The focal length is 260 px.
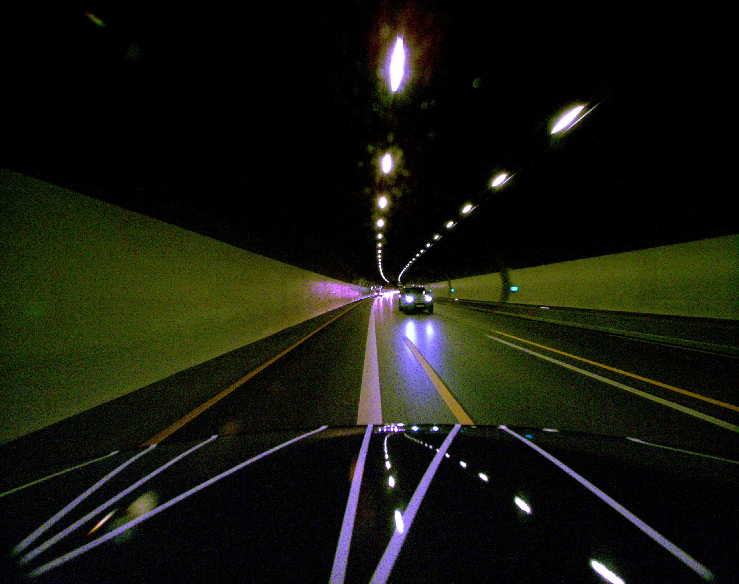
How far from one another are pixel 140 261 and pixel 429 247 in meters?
33.5

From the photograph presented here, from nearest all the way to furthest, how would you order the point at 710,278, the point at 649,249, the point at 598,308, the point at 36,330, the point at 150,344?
1. the point at 36,330
2. the point at 150,344
3. the point at 710,278
4. the point at 649,249
5. the point at 598,308

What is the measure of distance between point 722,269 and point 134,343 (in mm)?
17571

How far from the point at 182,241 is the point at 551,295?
69.5 ft

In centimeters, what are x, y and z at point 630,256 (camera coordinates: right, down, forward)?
(1253, -183, 1252)

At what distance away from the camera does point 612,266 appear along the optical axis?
1357 centimetres

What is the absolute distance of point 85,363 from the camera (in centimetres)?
377

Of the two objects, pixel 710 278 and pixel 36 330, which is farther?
pixel 710 278

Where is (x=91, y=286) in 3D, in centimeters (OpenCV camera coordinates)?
(-421, -12, 390)

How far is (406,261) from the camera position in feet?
183

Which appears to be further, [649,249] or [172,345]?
[649,249]

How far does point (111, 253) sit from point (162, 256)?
987 mm

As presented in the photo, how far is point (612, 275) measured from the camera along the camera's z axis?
44.9 ft

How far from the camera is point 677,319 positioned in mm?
10531

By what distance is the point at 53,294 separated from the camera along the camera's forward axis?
343 cm

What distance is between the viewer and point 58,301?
11.5ft

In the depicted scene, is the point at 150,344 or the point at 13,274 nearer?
the point at 13,274

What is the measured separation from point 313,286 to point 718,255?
18.6 m

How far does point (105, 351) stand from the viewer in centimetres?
405

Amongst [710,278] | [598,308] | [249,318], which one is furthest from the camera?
[598,308]

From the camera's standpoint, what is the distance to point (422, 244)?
3515 cm

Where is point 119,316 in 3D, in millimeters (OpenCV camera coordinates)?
(-4194, 361, 4330)

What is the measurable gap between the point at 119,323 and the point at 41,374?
3.89 feet
